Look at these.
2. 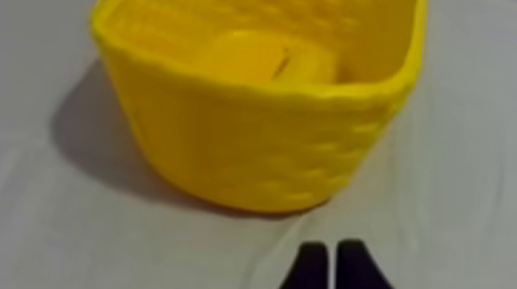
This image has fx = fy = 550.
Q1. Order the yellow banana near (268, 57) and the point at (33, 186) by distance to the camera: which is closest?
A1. the point at (33, 186)

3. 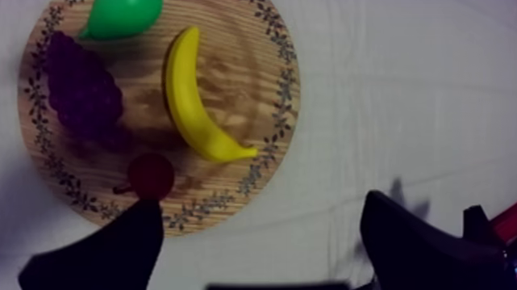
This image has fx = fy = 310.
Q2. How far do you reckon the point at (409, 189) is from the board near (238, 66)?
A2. ~354mm

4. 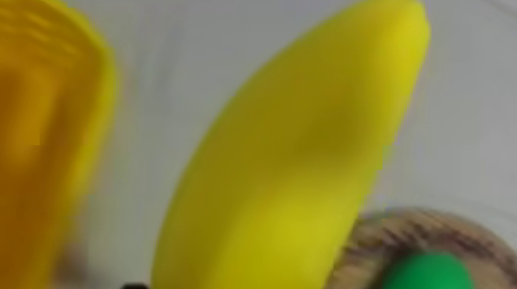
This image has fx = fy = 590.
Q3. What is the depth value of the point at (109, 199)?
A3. ~447mm

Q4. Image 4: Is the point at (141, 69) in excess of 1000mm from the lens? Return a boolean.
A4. false

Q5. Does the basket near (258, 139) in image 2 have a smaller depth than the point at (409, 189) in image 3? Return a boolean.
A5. true

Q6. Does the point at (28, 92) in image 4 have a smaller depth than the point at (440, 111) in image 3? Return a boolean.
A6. true

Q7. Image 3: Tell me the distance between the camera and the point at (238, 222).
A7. ~384mm

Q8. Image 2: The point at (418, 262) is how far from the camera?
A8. ~347mm

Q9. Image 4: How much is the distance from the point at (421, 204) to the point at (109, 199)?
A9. ~274mm

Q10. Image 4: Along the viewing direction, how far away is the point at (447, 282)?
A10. ~437mm

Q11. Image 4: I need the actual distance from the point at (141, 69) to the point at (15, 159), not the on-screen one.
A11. ~127mm

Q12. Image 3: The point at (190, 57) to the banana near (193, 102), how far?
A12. ~49mm

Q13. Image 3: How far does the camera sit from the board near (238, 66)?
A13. ~374mm

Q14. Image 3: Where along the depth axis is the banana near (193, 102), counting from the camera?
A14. ~323mm

